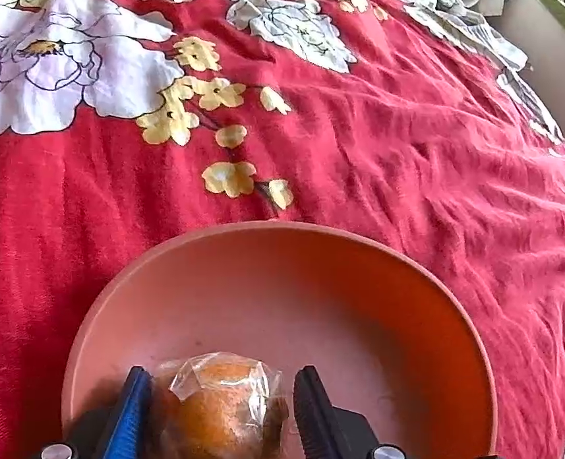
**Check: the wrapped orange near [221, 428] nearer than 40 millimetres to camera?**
No.

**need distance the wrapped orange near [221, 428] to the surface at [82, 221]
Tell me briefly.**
They're about 92 millimetres apart.

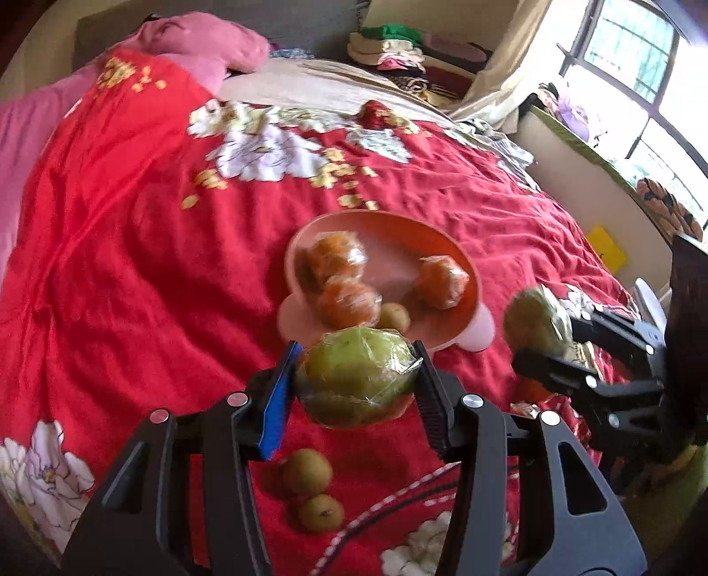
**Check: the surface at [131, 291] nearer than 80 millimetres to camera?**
No.

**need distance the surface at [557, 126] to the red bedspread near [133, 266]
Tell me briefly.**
They're about 2072 millimetres apart.

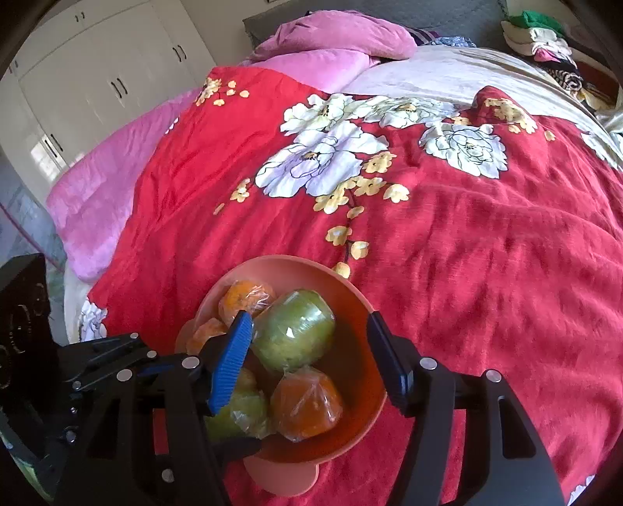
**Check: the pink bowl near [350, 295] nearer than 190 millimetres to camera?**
Yes.

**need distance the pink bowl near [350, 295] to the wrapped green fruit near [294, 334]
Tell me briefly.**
They're about 39 millimetres apart.

